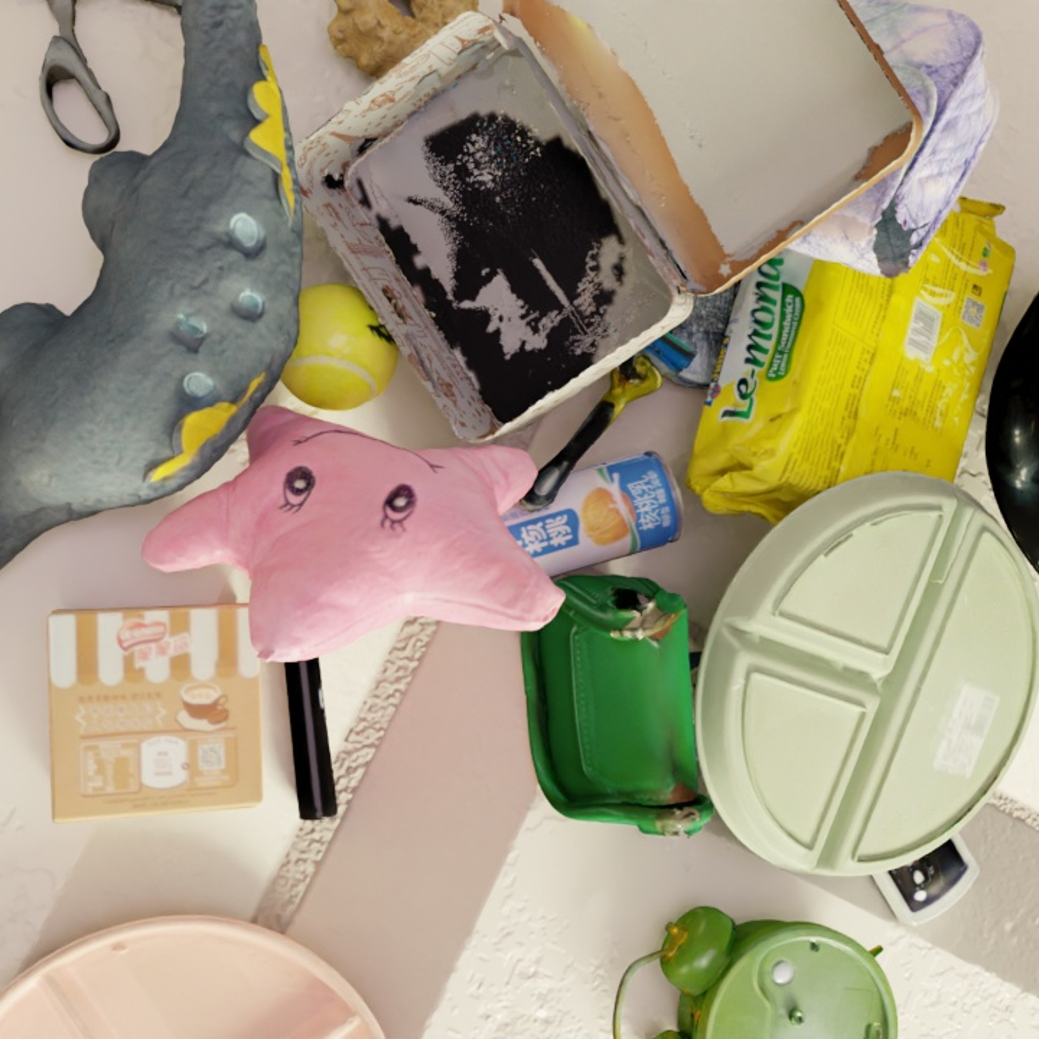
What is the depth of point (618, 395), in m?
0.697
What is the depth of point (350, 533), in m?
0.579
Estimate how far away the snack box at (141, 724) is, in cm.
63.2
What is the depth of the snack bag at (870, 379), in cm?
74.8
